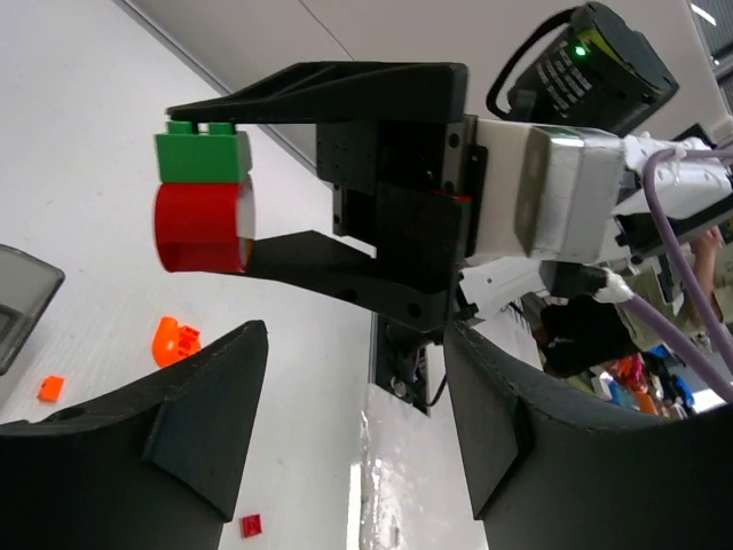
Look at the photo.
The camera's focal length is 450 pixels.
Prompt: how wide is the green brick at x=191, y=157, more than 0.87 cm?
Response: Yes

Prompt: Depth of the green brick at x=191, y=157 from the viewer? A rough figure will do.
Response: Approx. 0.18 m

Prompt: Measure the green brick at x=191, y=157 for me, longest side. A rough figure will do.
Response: Approx. 0.04 m

